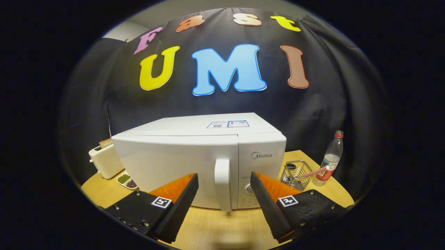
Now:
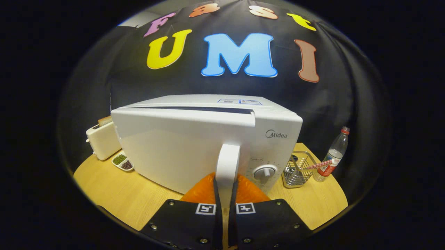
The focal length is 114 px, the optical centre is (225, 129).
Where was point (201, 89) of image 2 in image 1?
[195, 108]
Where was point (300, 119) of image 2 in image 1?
[284, 138]
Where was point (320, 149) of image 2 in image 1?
[317, 153]
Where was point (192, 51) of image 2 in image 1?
[182, 70]
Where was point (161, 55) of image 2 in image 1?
[153, 75]
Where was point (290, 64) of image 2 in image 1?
[278, 73]
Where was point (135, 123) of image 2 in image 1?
[136, 150]
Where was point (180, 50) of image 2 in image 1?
[170, 69]
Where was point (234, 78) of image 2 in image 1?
[224, 95]
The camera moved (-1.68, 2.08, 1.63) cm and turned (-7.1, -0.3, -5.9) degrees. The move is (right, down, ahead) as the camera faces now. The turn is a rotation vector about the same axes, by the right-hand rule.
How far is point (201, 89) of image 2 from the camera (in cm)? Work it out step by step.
In image 1: (195, 108)
Lens distortion: too large to triangulate
Estimated depth ≈ 50.8 cm
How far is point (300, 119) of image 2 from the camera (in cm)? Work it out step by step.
In image 1: (284, 138)
Lens distortion: too large to triangulate
Estimated depth ≈ 12.4 cm
